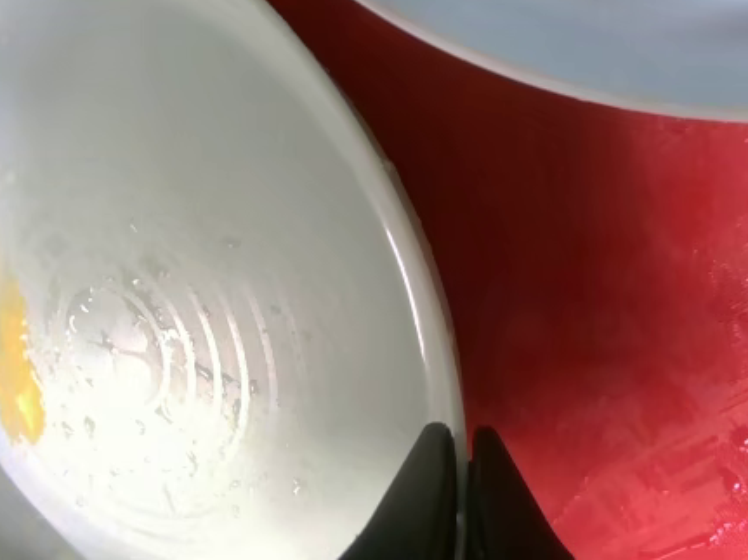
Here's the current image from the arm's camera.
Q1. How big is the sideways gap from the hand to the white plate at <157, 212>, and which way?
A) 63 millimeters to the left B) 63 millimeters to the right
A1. A

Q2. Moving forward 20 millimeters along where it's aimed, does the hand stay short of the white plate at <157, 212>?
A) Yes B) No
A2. A

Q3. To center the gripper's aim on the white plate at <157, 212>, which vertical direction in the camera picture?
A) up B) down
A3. A

